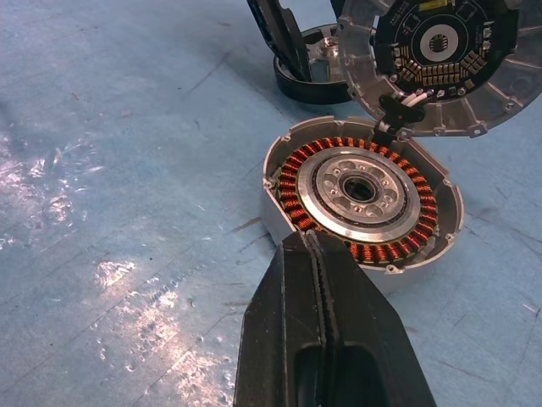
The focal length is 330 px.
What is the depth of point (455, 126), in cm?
15.0
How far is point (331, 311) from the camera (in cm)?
6.4
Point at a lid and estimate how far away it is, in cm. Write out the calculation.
Pixel: (277, 25)
Opposite edges: (269, 45), (299, 31)
Span in the image = sqrt((299 - 269)**2 + (45 - 31)**2) = 33 px
Actual span ~ 2.2 cm
Depth = focal length * actual span / span in the image = 330 * 2.2 / 33 = 22.0 cm
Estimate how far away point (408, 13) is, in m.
0.14
